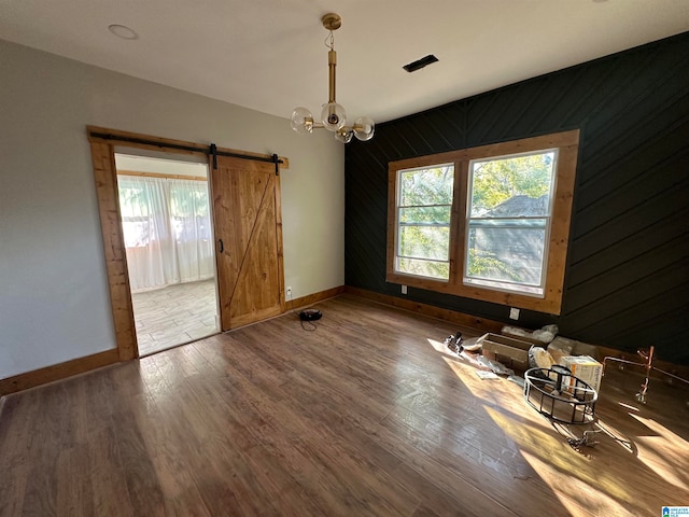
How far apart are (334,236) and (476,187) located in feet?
7.76

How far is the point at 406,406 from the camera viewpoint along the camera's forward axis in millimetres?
2113

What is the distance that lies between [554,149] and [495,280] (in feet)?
5.03

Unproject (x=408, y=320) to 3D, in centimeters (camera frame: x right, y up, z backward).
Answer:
(90, -87, -385)

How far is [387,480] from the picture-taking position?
59.6 inches

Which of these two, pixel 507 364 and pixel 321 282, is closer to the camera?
pixel 507 364

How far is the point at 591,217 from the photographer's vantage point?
268cm

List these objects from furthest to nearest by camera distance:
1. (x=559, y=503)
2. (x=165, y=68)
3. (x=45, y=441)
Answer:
(x=165, y=68)
(x=45, y=441)
(x=559, y=503)

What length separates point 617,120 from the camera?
249 centimetres

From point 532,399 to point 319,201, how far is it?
3638mm

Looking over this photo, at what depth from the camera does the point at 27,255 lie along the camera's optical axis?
2.30m

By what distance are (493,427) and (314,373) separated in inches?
58.5

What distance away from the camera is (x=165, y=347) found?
3.10 meters

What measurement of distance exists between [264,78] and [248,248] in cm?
197

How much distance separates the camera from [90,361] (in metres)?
2.64

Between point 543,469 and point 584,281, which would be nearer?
point 543,469

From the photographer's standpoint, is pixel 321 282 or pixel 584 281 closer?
pixel 584 281

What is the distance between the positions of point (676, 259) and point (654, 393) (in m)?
1.16

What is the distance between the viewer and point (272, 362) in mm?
2789

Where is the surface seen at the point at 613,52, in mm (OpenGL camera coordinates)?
(2379, 1826, -2424)

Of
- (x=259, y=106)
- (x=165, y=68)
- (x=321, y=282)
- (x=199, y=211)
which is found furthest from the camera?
(x=199, y=211)

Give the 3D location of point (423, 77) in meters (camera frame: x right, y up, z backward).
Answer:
(0.80, 1.84, -2.78)

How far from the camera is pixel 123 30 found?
2027 mm
